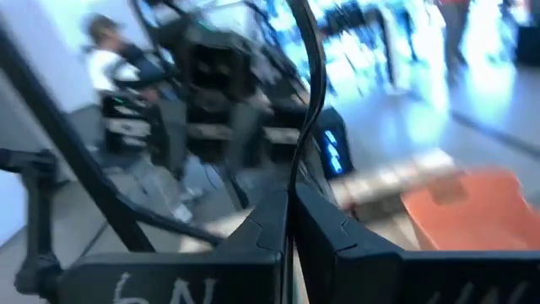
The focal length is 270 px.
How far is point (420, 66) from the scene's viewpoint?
3.748 metres

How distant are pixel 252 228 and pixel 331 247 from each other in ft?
0.064

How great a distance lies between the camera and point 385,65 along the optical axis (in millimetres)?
3654

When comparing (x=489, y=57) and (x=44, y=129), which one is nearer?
(x=44, y=129)

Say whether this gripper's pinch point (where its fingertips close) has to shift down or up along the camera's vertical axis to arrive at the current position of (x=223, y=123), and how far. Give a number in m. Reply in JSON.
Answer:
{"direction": "up", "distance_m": 0.041}

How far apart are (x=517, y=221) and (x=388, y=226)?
0.213m

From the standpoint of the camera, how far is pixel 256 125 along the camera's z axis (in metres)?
0.225

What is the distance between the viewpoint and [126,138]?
9.11 inches

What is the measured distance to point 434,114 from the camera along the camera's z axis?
268.2 cm

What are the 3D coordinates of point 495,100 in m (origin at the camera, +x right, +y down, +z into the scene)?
(2.131, -0.468, 2.547)

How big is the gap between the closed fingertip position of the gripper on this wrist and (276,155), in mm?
138

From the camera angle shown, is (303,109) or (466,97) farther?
(466,97)

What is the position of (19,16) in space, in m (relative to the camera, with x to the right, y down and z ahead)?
(-2.678, -1.438, 2.942)

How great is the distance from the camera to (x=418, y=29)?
3558 millimetres

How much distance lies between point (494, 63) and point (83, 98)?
507.4cm

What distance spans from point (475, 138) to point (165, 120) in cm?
257.8

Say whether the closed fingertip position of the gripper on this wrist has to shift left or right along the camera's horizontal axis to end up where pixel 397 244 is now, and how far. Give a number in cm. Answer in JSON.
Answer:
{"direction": "right", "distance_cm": 24.8}

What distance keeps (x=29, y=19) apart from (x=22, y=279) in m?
3.613

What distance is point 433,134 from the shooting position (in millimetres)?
2379

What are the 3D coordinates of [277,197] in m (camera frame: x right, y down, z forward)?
(0.003, 0.015, 0.090)

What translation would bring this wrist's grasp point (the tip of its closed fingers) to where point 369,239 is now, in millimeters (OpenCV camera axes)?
(13, 2, -45)

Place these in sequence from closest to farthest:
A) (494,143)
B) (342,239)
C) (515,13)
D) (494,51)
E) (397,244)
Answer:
1. (342,239)
2. (397,244)
3. (494,143)
4. (515,13)
5. (494,51)

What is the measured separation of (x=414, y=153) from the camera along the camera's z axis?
2.226 metres

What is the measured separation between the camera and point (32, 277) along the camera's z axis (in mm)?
600

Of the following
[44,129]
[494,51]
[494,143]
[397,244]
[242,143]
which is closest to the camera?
[242,143]

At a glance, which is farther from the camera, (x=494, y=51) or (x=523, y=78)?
(x=494, y=51)

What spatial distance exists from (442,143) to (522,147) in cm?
48.3
